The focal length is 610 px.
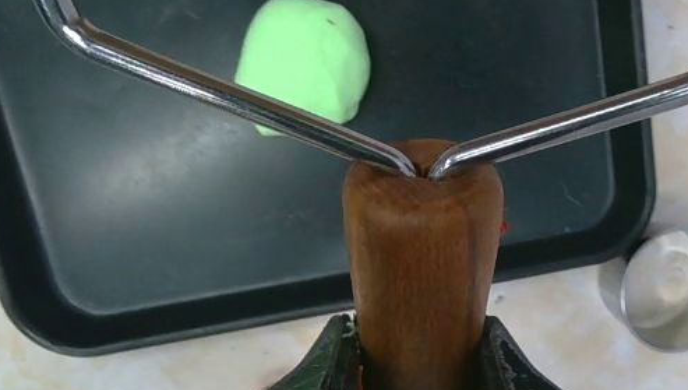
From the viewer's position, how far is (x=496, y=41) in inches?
12.77

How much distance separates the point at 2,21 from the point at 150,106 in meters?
0.08

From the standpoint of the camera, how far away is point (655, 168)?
0.31 m

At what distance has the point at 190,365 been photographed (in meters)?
0.35

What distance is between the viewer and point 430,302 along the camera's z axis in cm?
10.1

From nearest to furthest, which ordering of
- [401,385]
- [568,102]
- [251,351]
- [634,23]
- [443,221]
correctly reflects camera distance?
[443,221] → [401,385] → [634,23] → [568,102] → [251,351]

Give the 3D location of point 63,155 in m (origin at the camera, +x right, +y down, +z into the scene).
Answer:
(-0.143, -0.019, 0.340)

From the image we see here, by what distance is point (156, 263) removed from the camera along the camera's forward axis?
344 millimetres

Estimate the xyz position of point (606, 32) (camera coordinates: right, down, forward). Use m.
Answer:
(0.142, -0.088, 0.317)

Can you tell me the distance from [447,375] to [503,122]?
0.24 metres

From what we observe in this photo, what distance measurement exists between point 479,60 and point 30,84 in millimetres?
230

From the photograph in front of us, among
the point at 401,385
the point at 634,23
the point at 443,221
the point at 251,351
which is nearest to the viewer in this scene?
the point at 443,221

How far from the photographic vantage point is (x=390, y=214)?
9.4 cm

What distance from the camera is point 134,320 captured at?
341 mm

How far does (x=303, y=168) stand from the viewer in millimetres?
335

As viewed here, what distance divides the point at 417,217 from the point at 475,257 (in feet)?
0.04

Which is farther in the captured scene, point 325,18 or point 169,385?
point 169,385

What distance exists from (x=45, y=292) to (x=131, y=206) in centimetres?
6.4

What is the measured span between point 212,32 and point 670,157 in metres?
0.26

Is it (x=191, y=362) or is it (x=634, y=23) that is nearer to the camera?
(x=634, y=23)

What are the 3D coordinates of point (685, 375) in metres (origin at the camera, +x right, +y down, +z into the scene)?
(0.213, 0.112, 0.342)

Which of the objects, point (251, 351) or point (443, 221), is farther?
point (251, 351)

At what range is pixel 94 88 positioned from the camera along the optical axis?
335 millimetres
